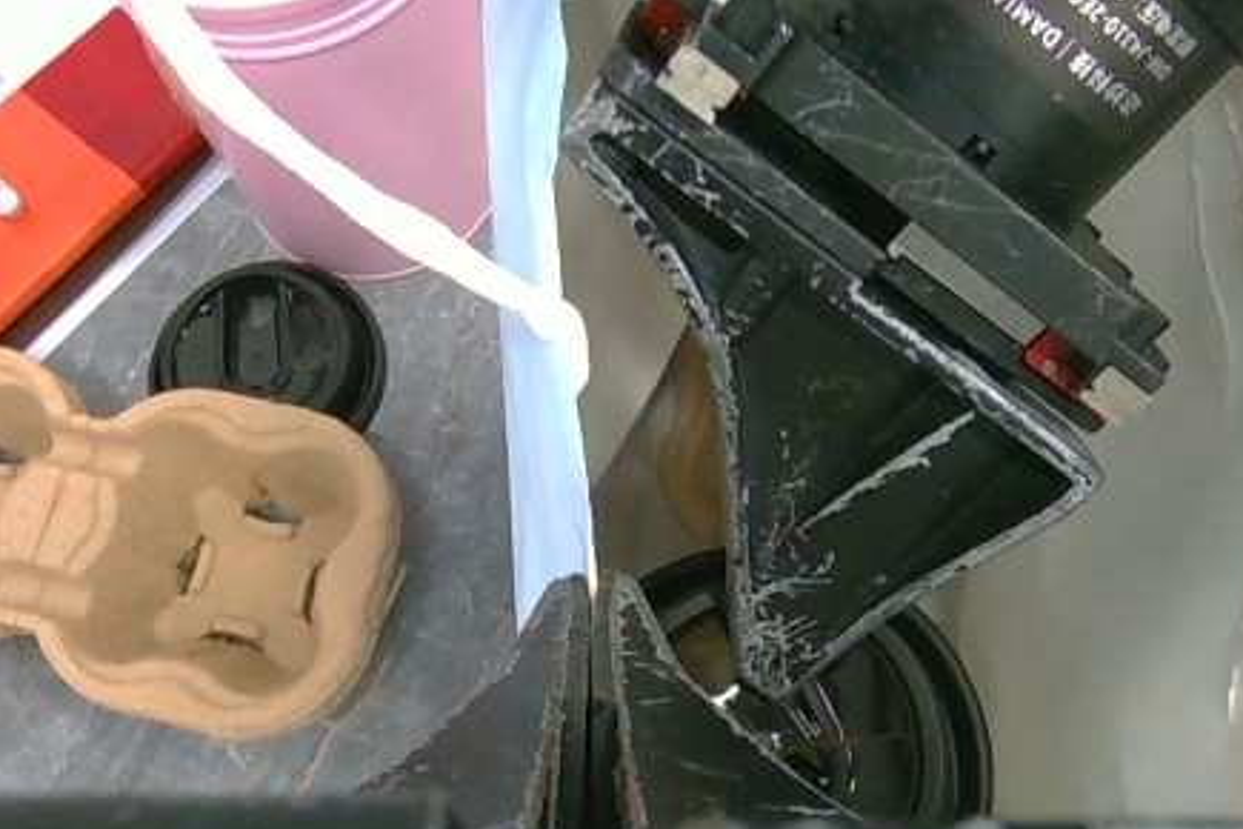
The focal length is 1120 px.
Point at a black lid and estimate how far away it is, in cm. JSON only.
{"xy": [281, 333], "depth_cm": 41.6}
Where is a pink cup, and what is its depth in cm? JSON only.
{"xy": [370, 61], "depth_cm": 33.0}
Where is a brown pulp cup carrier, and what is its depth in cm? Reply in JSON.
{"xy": [192, 547], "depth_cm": 39.1}
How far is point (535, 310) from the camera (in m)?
0.15
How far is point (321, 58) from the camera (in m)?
0.32
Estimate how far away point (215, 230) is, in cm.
44.9
